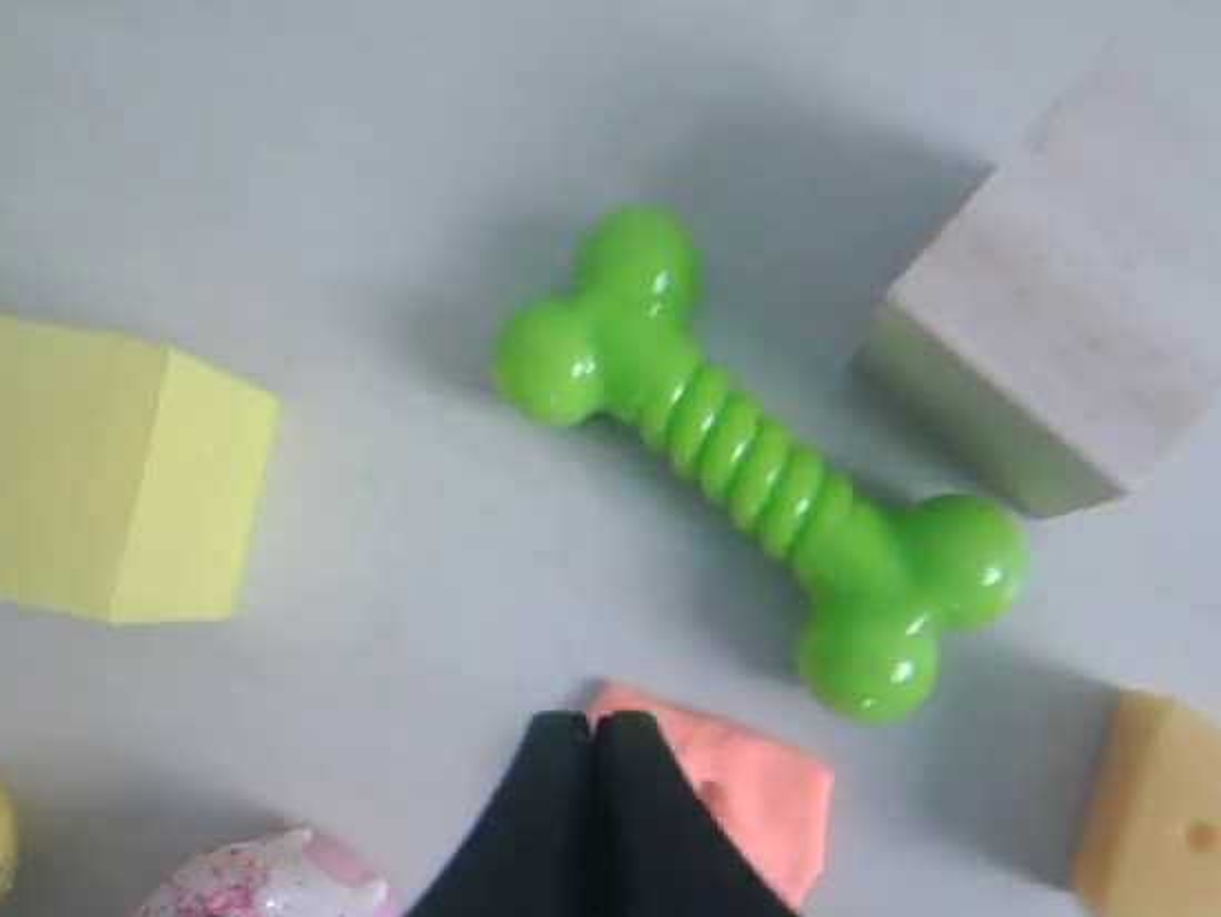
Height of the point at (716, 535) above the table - 0.0 cm.
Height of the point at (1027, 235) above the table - 6.0 cm.
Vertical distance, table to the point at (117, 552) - 6.0 cm.
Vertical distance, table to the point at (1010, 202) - 6.0 cm.
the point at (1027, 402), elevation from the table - 5.9 cm.
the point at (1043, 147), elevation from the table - 6.0 cm.
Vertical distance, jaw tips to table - 16.0 cm.
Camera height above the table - 28.1 cm.
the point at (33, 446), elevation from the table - 6.1 cm.
